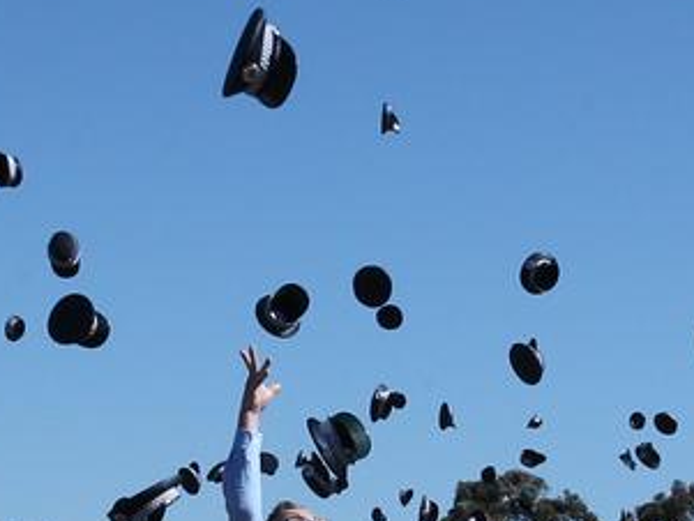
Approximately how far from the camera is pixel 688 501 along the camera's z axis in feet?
219

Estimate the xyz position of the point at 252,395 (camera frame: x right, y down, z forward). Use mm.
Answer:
(-364, 520, 8243)

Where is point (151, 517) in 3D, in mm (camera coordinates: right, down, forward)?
(-944, 1240, 10272)

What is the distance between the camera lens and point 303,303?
58.1ft

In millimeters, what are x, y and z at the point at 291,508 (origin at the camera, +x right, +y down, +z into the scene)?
(-231, 1040, 8970)

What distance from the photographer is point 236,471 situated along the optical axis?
8.19 meters

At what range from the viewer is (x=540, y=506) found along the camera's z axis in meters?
65.9

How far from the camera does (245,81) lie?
13.3 meters

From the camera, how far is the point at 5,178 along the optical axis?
17647mm

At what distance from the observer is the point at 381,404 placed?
73.3ft

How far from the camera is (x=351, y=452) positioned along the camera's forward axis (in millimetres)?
17390

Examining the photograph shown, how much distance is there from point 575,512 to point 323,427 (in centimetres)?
5014

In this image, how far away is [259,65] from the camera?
1337cm
